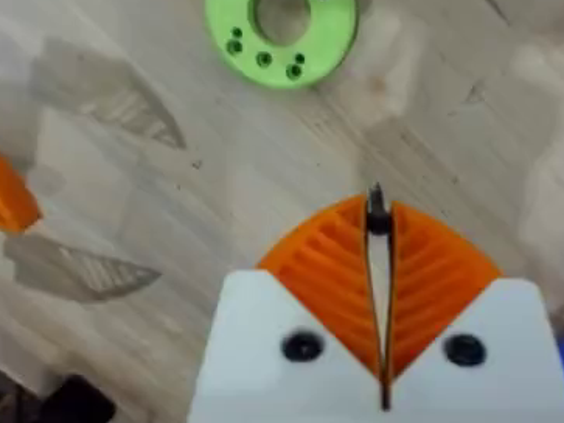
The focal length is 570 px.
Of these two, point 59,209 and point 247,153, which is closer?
point 247,153

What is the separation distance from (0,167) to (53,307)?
9.55 inches

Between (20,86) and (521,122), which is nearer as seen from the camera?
(521,122)

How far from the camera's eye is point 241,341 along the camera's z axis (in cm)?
14.1

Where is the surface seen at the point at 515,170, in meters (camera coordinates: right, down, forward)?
(0.154, -0.027, 0.358)

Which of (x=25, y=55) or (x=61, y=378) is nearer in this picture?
(x=25, y=55)

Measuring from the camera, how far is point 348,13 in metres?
0.327

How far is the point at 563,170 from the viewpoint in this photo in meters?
0.352

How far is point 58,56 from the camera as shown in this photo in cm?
39.0

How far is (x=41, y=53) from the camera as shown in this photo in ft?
1.286

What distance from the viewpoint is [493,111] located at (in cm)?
34.8

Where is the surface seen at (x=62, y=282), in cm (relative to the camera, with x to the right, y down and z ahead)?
(-16.0, 5.2, 45.3)

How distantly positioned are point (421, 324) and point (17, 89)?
347 mm

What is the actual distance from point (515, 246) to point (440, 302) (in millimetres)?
249

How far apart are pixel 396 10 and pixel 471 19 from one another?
4.6cm

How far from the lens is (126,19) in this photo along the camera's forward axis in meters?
0.373

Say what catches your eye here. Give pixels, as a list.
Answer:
- thin dark screw [376, 213]
- green ring [278, 10]

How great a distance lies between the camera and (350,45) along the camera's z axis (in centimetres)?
34.5
